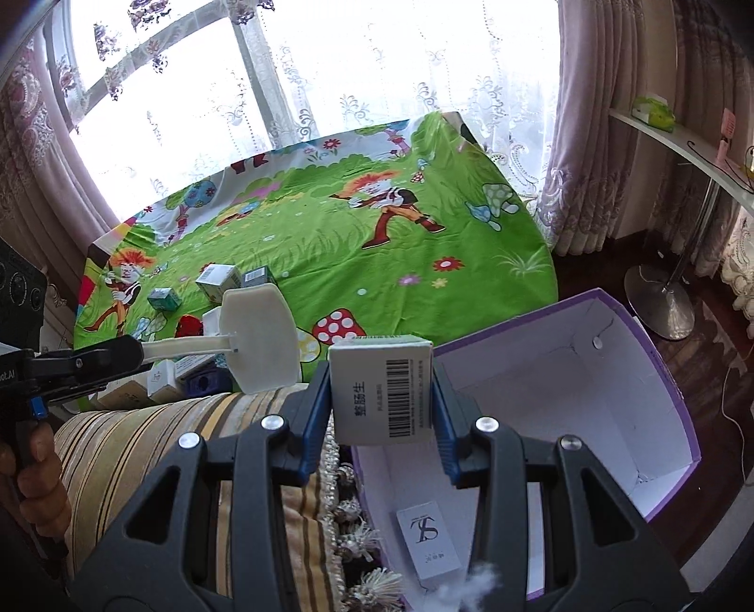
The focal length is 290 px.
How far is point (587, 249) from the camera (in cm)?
95.9
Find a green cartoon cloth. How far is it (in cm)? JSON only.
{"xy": [394, 228], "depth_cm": 41.1}
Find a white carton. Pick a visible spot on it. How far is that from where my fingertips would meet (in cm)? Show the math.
Where the fingertips would meet: at (384, 372), depth ≈ 12.9 cm
White carton: at (381, 374), depth ≈ 10.2 cm
Ahead = object depth − fingertip depth = 10.2 − 12.9 = -2.7 cm
Right of the fingertips ≈ -0.1 cm
Down from the fingertips ≈ -0.7 cm
Distance = √(ahead² + right² + down²) = √((-2.7)² + (-0.1)² + (-0.7)²) = 2.8 cm
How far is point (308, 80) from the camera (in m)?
0.595
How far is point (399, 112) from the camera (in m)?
0.680
